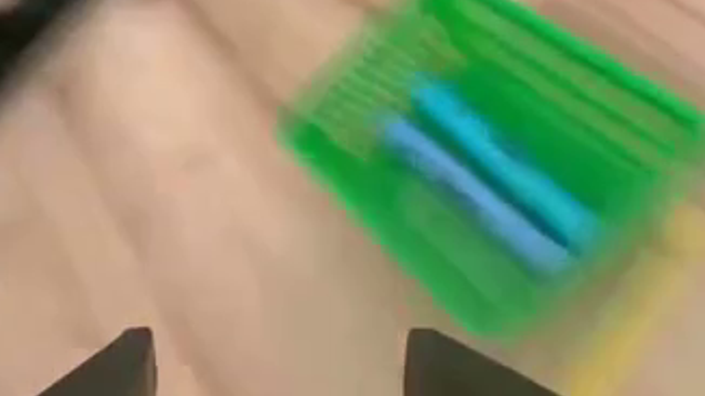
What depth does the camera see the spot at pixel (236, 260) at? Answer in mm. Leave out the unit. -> 407
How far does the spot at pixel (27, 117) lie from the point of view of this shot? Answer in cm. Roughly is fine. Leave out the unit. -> 55
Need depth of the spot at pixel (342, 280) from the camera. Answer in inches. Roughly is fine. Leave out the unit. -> 15
